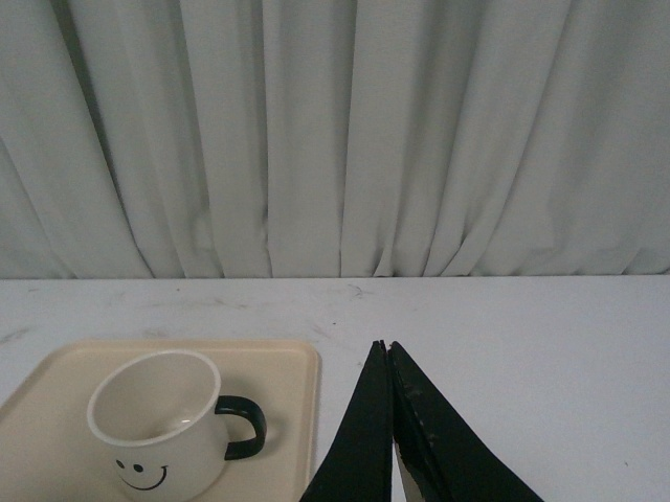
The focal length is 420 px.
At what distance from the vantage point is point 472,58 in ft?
1.450

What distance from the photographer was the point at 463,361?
474 millimetres

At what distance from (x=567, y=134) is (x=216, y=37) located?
41.0cm

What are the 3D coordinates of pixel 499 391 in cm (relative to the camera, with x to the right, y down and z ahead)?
(17.3, 14.2, 43.5)

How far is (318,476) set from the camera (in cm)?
6.1

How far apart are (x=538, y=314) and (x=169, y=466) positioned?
1.535 ft

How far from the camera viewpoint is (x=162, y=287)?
2.010ft

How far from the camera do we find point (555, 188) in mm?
527

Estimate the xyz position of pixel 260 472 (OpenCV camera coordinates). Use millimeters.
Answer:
(-64, 184, 353)

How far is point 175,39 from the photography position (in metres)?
0.434

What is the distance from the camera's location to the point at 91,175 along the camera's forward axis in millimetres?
517

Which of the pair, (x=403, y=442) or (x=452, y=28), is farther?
(x=452, y=28)

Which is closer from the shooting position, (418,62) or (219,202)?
(418,62)

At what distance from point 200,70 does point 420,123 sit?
0.251 m

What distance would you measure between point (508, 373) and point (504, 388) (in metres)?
0.024

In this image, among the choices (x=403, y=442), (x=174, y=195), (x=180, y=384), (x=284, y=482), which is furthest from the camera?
(x=174, y=195)

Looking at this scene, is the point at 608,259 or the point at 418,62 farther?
the point at 608,259

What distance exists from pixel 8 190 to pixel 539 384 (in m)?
0.684

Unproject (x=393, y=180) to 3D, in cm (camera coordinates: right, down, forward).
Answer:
(7.1, -9.3, 51.0)

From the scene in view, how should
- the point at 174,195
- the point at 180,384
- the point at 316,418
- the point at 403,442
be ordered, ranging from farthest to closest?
the point at 174,195
the point at 316,418
the point at 180,384
the point at 403,442

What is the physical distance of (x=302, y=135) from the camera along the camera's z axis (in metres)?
0.482

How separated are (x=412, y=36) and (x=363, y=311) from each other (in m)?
0.329

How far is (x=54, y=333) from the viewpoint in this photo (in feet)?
1.723
